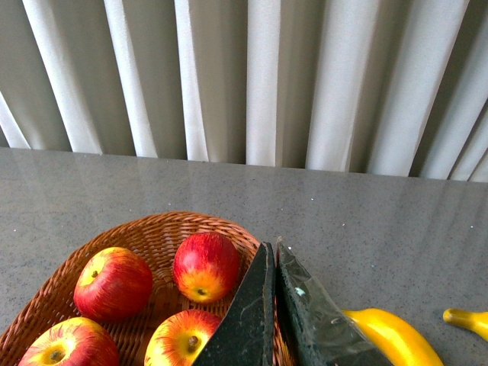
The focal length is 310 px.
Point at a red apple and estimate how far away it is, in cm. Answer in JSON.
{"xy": [114, 285], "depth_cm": 28.4}
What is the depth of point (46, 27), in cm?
52.0
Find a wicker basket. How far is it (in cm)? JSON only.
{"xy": [155, 236], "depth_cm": 38.7}
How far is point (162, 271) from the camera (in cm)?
38.7
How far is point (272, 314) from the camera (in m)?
0.068
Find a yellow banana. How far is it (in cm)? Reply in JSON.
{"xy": [392, 335], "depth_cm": 30.0}
